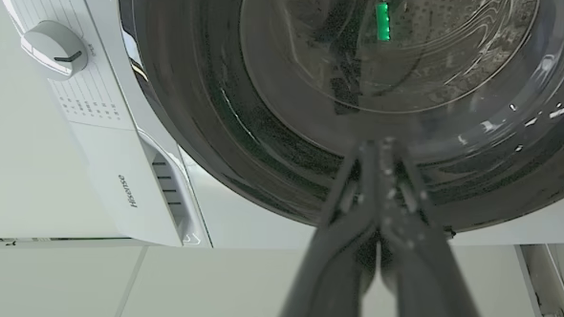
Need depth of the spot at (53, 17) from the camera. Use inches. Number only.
19
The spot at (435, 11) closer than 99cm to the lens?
yes
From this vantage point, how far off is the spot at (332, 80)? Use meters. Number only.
0.49
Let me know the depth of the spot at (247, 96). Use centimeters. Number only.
47
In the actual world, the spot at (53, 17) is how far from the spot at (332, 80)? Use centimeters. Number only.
27
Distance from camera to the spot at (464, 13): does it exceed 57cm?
no
